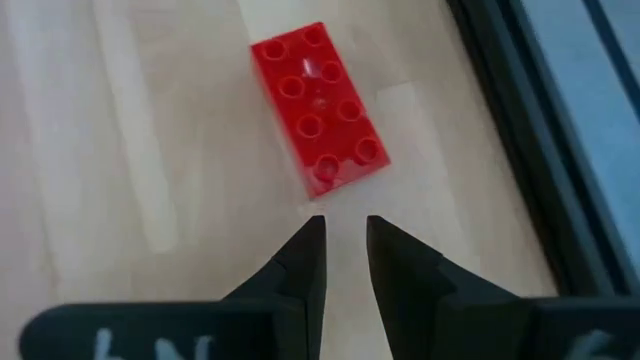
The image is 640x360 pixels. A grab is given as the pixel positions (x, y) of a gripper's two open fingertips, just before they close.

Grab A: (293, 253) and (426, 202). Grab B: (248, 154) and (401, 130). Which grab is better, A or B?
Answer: B

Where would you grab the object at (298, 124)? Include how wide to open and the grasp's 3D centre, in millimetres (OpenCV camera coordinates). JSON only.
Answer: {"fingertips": [[254, 140], [371, 93]], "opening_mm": 55, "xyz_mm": [-1, -27, 138]}

